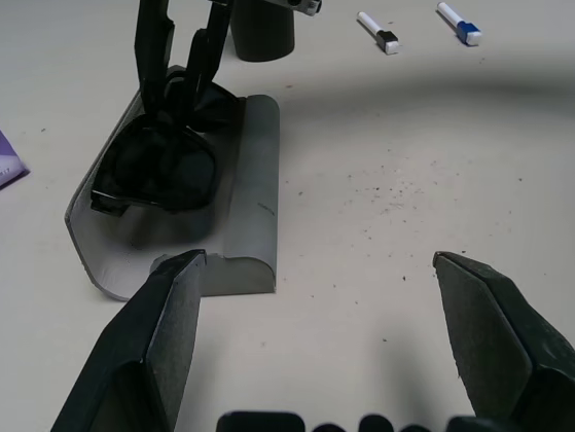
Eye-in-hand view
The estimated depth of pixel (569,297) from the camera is 16.5 cm.
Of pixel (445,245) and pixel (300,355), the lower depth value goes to pixel (300,355).
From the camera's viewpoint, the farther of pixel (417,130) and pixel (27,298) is pixel (417,130).
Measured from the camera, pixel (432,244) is 19.5 cm away.
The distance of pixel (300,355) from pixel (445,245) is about 8.9 cm.
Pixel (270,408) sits 14.5 cm from the camera.
